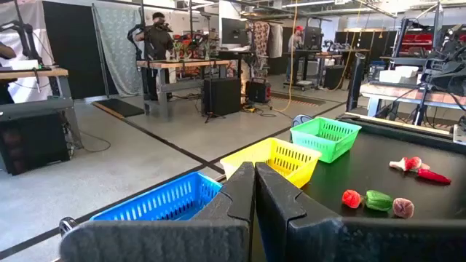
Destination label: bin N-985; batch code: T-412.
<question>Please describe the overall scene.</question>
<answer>The scene is an indoor workshop with a grey floor, several workbenches and assorted equipment, and people are visible in the background. In the foreground, a black gripper faces three colourful plastic baskets beside a dark tabletop. Several small red, green and pinkish items rest on the tabletop.</answer>
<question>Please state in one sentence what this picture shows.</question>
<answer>The picture shows a black gripper in front of blue, yellow and green baskets and a dark table holding several small red, green and pinkish items, with a workshop in the background.</answer>
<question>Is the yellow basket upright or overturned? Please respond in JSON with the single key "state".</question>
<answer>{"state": "upright"}</answer>
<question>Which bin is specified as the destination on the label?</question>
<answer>Bin N-985</answer>
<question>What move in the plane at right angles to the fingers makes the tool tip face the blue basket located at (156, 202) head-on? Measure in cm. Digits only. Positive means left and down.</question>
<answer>[11, 14]</answer>
